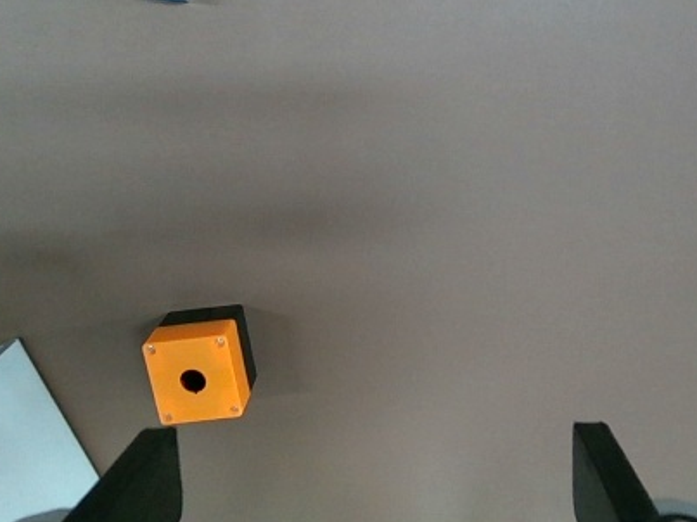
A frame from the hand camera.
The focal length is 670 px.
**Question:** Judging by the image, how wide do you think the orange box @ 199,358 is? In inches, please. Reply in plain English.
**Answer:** To grasp the orange box @ 199,358, the gripper must open about 3.5 inches.

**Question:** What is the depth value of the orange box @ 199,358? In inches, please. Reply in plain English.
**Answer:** By my estimate, the orange box @ 199,358 is 22.2 inches from the camera.

